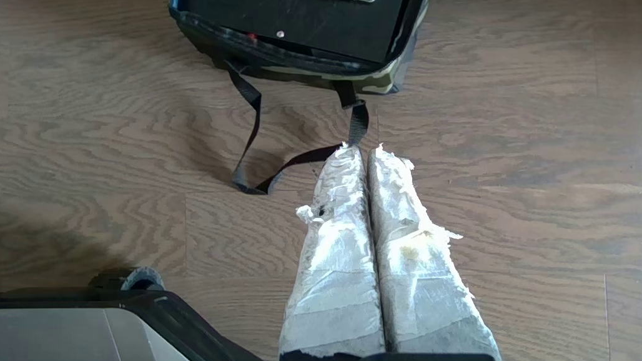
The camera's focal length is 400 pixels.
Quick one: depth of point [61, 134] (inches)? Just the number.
25.6
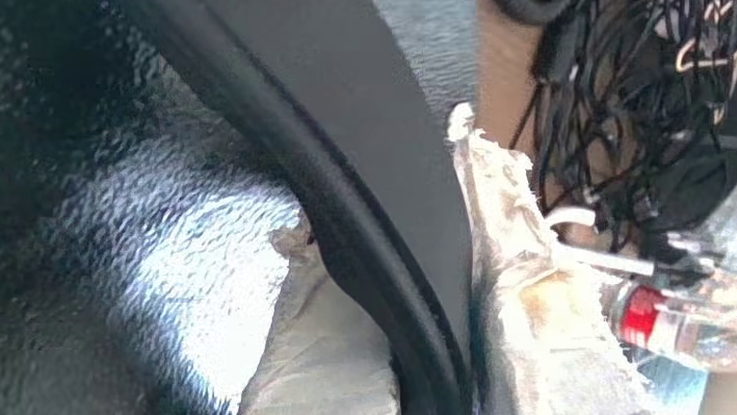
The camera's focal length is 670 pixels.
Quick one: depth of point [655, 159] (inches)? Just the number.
29.6
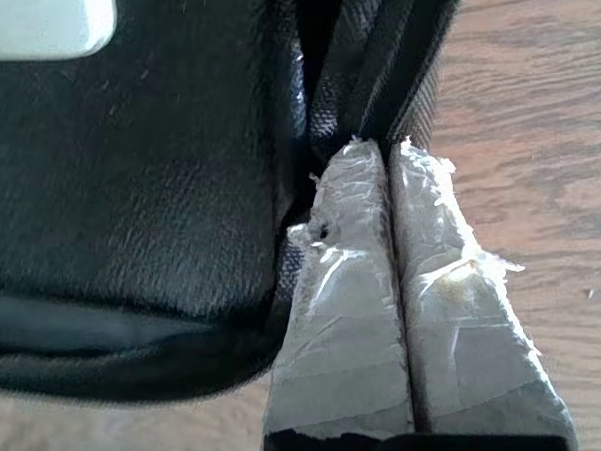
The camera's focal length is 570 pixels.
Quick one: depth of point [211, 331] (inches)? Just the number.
5.7
